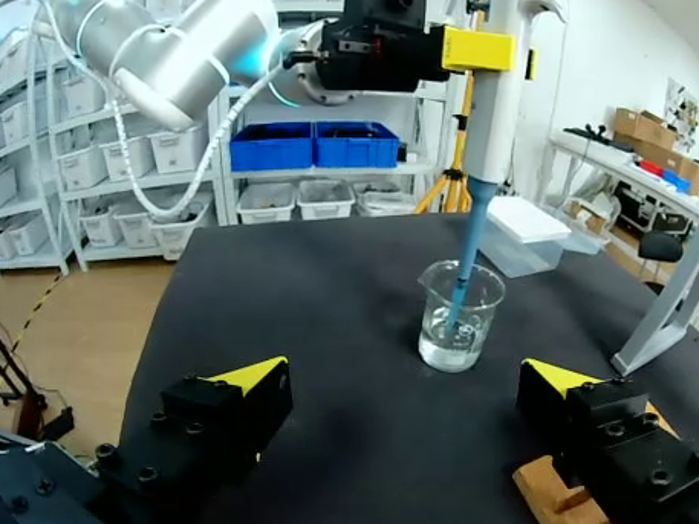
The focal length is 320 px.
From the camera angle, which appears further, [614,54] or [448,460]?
[614,54]

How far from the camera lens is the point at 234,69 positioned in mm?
289

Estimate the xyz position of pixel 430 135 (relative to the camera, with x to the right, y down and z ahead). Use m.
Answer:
(0.518, -0.847, 1.980)

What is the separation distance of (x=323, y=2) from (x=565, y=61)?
6.894 ft

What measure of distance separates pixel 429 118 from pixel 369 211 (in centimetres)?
78.8

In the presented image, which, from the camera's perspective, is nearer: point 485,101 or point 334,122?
point 485,101

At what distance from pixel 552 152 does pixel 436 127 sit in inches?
38.71

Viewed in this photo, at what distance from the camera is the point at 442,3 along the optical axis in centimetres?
118.7

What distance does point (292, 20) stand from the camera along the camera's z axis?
145.2cm

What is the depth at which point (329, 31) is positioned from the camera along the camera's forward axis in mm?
222

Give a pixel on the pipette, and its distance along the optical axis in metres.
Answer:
(500,93), 0.151 metres

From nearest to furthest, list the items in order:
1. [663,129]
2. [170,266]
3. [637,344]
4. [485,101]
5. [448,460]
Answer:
[485,101]
[448,460]
[637,344]
[170,266]
[663,129]

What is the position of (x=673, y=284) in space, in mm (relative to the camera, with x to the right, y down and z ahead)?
(297, 26, 185)

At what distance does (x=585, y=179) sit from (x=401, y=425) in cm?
329.1

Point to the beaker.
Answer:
[458, 320]

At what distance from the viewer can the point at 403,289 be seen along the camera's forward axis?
37.0 centimetres

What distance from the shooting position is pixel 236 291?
36.3 centimetres

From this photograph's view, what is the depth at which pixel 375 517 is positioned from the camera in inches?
6.36

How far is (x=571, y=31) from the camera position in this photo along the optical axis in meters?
1.697
